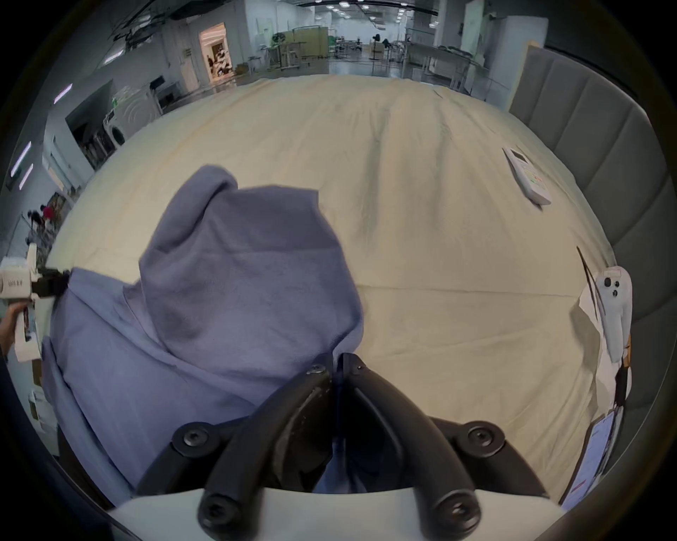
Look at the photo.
Of the point at column 457, row 175 and the point at column 492, row 349, which one is farther from the camera? Reply in plain English.
The point at column 457, row 175 is farther.
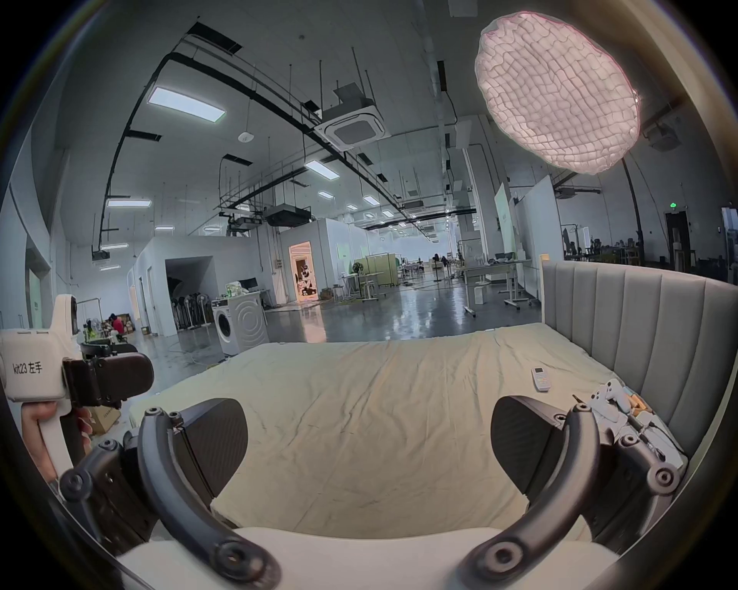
Of the point at column 442, row 171 and the point at column 372, row 319, which one is farther from the camera? Reply in plain English.
The point at column 442, row 171 is farther.
